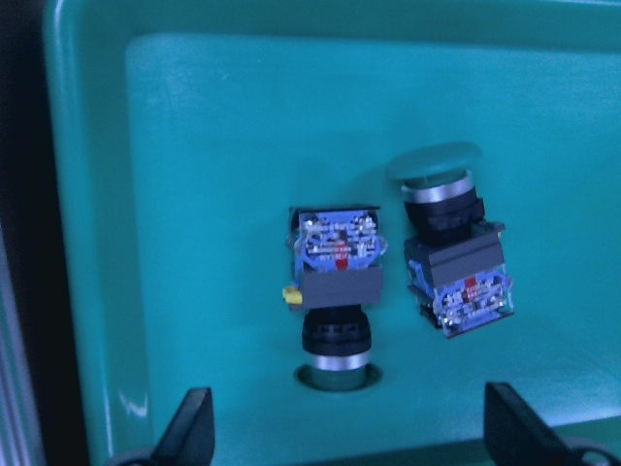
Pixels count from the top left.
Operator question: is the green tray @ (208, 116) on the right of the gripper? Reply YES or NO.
NO
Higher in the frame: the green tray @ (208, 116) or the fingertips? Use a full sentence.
The green tray @ (208, 116) is higher in the frame.
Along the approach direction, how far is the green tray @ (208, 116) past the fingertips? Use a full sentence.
The green tray @ (208, 116) lies ahead of the gripper tips, along the gripper axis, by 33 mm.
